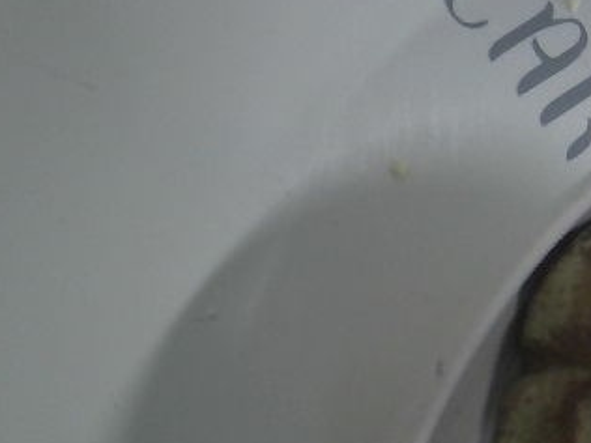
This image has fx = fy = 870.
Seen from the camera, point (x=369, y=395) lies at a depth of 18.6 cm.
The z-distance from the camera to point (x=202, y=152) is 16.9 cm.
The segment joining point (x=369, y=395) and point (x=262, y=113) has a length of 6.4 cm.
The scene depth at point (x=28, y=402) is 15.1 cm.
